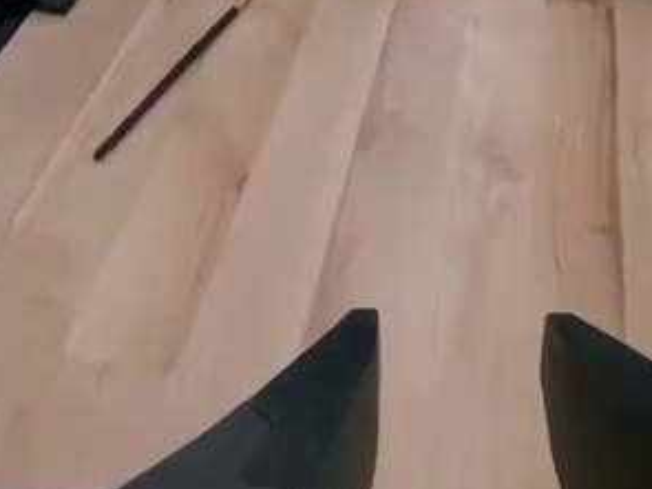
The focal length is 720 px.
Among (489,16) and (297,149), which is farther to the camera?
(489,16)

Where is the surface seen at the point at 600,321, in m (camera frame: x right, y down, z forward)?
(0.124, 0.035, 0.310)

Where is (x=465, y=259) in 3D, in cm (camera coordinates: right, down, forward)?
(6.6, 0.7, 32.9)

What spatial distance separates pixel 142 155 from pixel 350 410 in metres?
0.308

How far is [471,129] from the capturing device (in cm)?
38.0

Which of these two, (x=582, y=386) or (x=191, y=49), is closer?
(x=582, y=386)

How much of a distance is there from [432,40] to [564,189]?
0.418 feet

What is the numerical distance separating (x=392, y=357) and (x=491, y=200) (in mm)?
102

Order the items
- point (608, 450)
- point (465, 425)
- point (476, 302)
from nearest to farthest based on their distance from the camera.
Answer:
point (608, 450) → point (465, 425) → point (476, 302)

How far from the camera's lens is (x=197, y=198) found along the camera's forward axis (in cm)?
34.7

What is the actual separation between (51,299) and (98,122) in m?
0.104

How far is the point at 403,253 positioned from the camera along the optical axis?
331mm

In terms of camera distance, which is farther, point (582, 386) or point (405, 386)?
point (405, 386)

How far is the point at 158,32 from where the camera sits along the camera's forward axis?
41.8cm

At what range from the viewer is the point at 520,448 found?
275 mm

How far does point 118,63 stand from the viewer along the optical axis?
40.2 cm

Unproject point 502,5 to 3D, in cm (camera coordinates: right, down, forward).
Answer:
(11.2, -15.0, 44.6)

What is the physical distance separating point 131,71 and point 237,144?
0.256 ft

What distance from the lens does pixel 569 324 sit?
0.098m

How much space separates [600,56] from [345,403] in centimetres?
40.5

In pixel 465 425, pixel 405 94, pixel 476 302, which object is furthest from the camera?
pixel 405 94

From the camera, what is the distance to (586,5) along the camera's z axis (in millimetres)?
449

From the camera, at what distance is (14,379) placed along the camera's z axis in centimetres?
29.1
